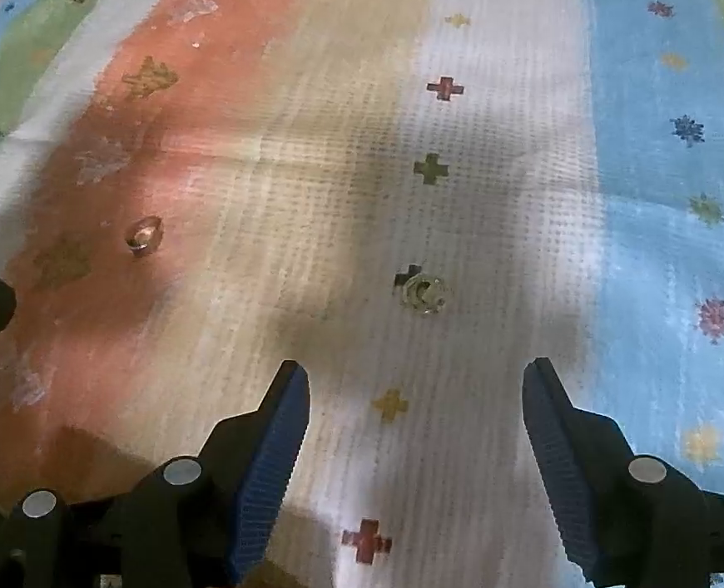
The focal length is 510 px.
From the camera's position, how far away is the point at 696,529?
0.059m

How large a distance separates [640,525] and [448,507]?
0.425ft

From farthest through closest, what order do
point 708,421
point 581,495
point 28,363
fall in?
1. point 28,363
2. point 708,421
3. point 581,495

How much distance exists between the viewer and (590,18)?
27.1 cm

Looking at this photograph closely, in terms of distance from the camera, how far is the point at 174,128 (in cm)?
27.1

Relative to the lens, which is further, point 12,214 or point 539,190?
point 12,214

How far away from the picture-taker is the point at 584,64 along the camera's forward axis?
0.257m

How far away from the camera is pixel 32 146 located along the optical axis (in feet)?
0.931

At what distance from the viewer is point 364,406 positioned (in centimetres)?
20.7

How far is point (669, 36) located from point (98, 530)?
373 mm

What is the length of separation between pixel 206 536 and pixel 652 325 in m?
0.199

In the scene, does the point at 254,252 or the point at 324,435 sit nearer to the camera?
the point at 324,435

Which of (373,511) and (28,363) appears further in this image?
(28,363)

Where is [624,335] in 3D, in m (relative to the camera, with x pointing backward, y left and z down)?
(-0.200, -0.112, 0.020)

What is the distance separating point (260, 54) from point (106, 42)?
137 millimetres

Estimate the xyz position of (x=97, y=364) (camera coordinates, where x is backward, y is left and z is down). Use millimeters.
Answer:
(-224, 129, 36)

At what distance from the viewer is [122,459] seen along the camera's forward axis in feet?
0.679

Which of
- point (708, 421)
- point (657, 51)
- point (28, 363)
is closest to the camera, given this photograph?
point (708, 421)

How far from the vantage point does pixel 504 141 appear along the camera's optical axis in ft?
0.795

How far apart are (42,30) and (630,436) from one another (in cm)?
50.8

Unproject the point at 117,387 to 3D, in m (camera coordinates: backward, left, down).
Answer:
(-0.220, 0.115, 0.045)

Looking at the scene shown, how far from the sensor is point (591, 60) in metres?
0.258

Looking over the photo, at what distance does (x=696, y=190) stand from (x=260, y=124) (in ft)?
0.774
